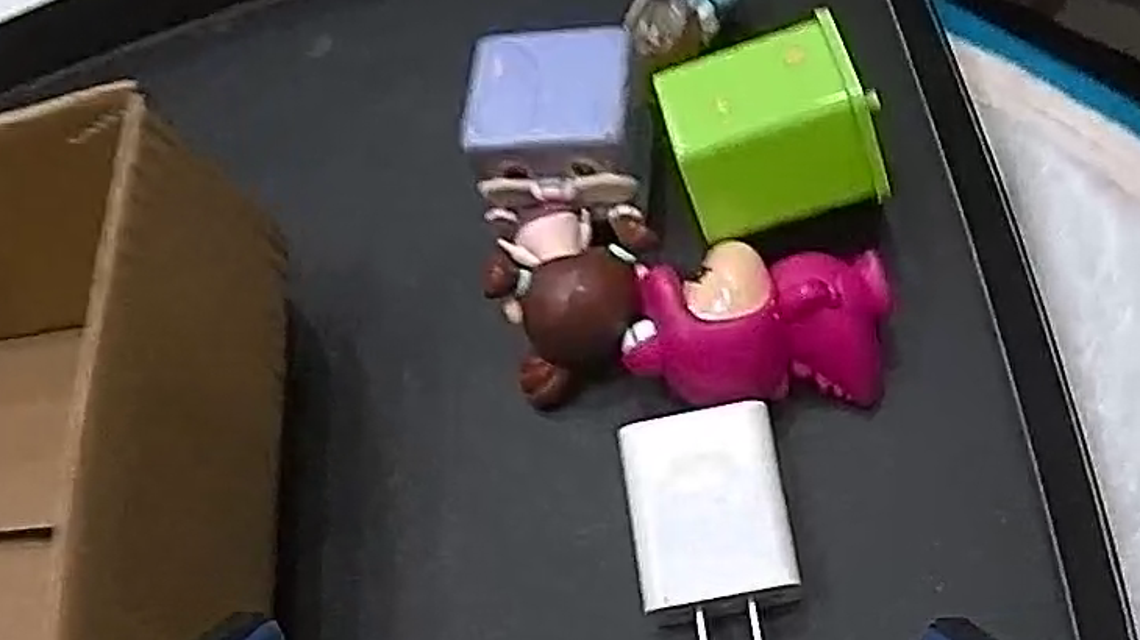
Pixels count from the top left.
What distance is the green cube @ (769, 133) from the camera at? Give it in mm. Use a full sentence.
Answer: Seen from the camera, the green cube @ (769, 133) lies at a depth of 268 millimeters.
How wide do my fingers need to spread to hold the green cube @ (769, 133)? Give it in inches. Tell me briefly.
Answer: The green cube @ (769, 133) is roughly 2.0 inches across.
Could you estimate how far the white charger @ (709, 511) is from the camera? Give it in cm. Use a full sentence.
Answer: Along the camera's viewing axis, the white charger @ (709, 511) is 25.6 centimeters out.
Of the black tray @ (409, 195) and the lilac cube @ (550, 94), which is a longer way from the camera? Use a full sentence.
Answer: From the camera's viewpoint, the farther of the black tray @ (409, 195) and the lilac cube @ (550, 94) is the black tray.
